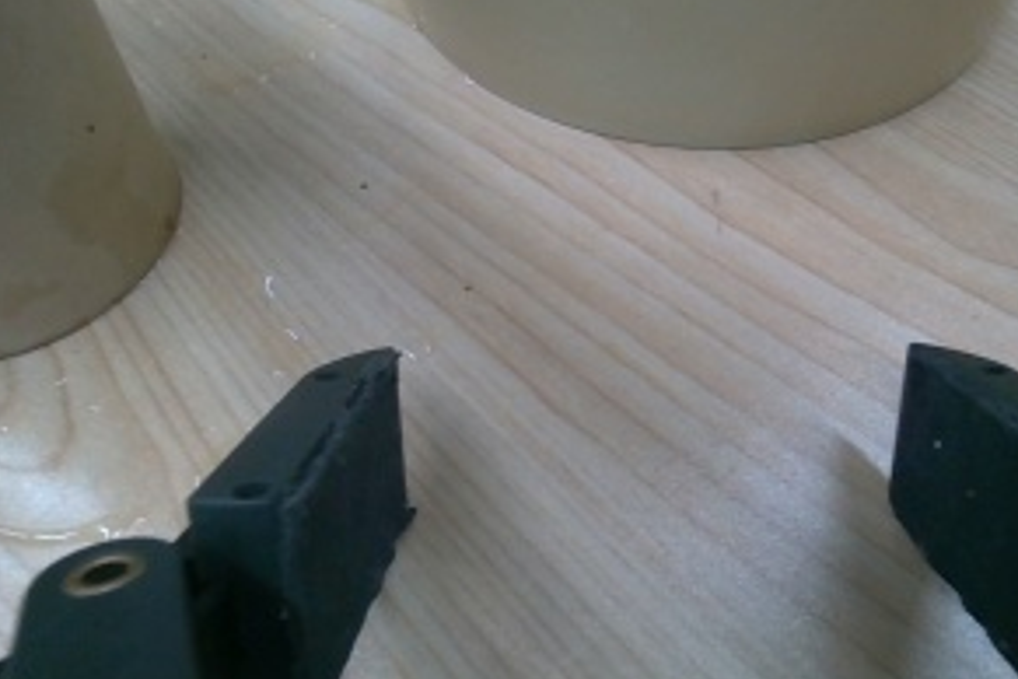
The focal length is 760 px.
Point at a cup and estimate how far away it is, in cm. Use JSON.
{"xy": [704, 36], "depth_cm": 11.6}
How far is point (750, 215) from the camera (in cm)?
13.0
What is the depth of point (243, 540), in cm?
6.1
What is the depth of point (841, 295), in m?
0.122
